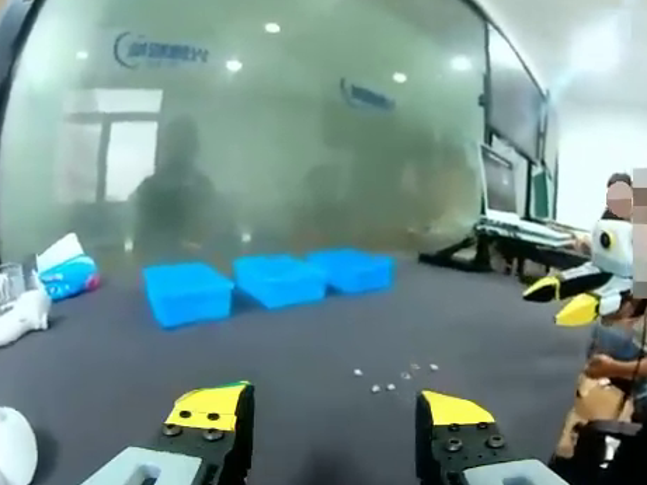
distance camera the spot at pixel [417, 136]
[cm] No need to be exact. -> roughly 104 centimeters
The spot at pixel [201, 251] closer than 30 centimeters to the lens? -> no
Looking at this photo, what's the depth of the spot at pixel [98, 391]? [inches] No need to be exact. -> roughly 8 inches
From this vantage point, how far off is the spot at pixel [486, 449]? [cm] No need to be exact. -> roughly 6 centimeters
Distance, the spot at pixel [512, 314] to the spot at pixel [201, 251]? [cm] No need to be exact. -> roughly 67 centimeters
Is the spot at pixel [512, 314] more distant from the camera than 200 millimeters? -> yes
